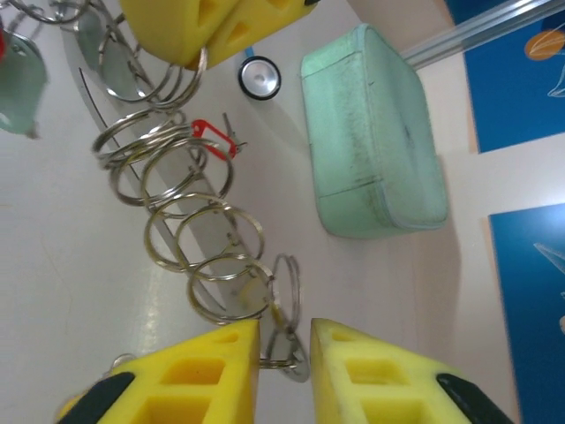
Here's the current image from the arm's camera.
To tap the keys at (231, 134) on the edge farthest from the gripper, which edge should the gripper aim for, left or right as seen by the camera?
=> Left
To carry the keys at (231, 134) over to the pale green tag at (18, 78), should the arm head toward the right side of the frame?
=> No
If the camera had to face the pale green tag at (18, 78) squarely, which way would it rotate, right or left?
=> Left
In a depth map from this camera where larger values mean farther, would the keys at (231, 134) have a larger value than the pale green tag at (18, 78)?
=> Yes
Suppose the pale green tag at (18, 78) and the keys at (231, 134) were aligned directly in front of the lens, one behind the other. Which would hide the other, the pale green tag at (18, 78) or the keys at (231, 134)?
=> The pale green tag
